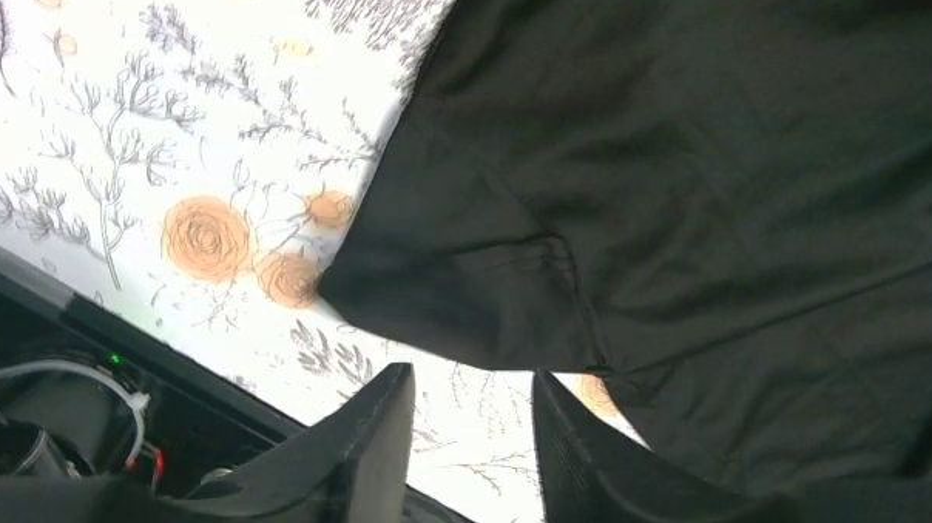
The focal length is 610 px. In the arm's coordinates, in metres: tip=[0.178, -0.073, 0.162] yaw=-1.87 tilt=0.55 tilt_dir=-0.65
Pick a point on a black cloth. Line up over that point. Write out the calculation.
Black cloth: at (678, 172)
Where the gripper would land: (406, 240)
Offset right in the image ≈ 0.130 m
Offset up in the image ≈ 0.029 m
Image right, in the arm's axes = (cos(yaw), sin(yaw)) = (cos(-1.87), sin(-1.87)) = (-0.295, -0.956)
Image up, in the arm's axes = (-sin(yaw), cos(yaw)) = (0.956, -0.295)
Move = offset right × image right + offset up × image up = 0.130 × (-0.295, -0.956) + 0.029 × (0.956, -0.295) = (-0.011, -0.133) m
Target = tip + move = (0.178, -0.073) + (-0.011, -0.133) = (0.167, -0.206) m
Distance to move = √((-0.011)² + (-0.133)²) = 0.133 m
Lined up to begin with (within 0.02 m)? 0.133 ≥ 0.02, so no
